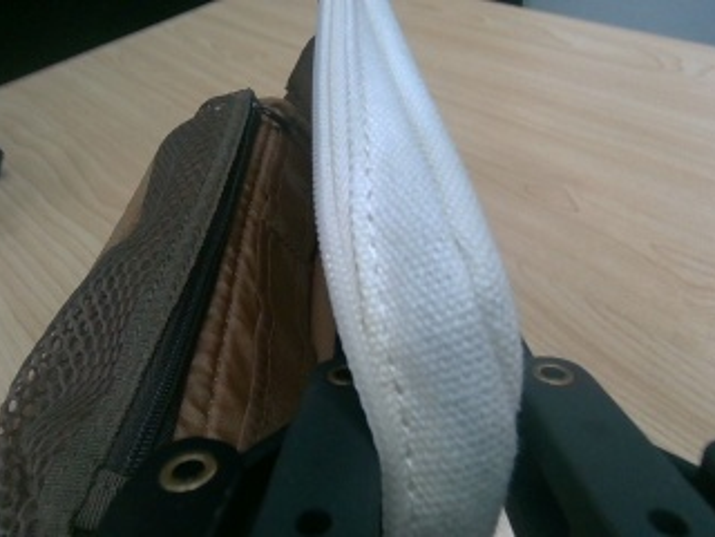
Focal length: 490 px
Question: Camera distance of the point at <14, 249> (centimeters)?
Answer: I'd say 28.3 centimeters.

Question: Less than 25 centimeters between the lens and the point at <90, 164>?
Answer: No.

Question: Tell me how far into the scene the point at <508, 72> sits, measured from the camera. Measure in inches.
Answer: Roughly 13.8 inches from the viewpoint.

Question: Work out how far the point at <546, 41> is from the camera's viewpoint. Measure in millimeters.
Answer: Somewhere near 376 millimeters.

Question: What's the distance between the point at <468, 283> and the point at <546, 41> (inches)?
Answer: Straight line: 14.9 inches.

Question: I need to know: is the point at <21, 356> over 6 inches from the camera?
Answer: Yes.

